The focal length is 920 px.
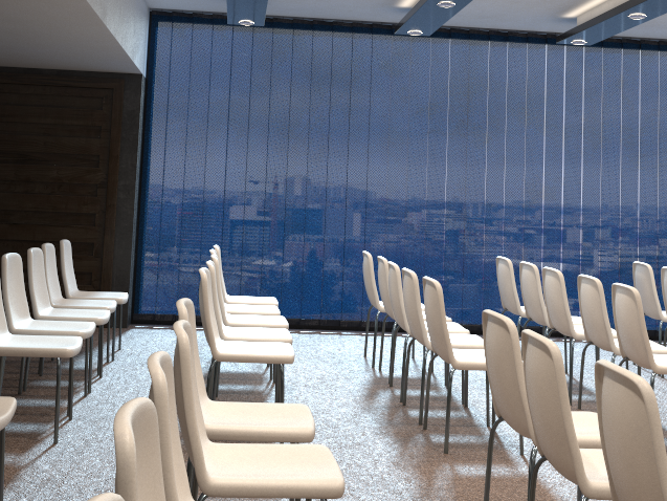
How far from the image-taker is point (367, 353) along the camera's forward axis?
8.17m

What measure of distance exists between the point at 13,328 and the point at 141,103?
395 cm

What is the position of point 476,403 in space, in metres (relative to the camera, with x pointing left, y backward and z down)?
(-0.96, -6.38, 1.00)

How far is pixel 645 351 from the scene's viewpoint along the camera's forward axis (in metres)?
5.31

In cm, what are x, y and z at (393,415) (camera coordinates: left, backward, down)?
(-37, -590, 100)

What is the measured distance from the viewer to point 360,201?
937 cm

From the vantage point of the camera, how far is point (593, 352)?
8.83m

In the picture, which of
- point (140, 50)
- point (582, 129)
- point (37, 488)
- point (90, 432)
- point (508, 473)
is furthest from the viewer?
point (582, 129)

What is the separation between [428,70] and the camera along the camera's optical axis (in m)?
9.37

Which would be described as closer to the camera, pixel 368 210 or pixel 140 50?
pixel 140 50

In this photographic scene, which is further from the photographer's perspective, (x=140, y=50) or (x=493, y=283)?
(x=493, y=283)

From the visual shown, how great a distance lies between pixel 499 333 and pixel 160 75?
20.6 ft

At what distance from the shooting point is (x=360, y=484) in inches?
176

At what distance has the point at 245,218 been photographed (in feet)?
30.3

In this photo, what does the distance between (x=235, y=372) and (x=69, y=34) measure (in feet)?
9.23

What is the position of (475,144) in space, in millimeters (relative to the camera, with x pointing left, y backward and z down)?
(-1471, -9449, -1095)

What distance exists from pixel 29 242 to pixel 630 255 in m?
6.07

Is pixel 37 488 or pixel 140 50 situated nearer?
pixel 37 488

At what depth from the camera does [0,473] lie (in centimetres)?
381

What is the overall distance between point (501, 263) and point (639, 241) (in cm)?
258

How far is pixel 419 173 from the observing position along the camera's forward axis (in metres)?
9.41

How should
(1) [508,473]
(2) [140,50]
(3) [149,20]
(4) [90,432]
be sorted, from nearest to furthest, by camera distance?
(1) [508,473]
(4) [90,432]
(2) [140,50]
(3) [149,20]

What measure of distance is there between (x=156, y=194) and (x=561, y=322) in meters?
4.36
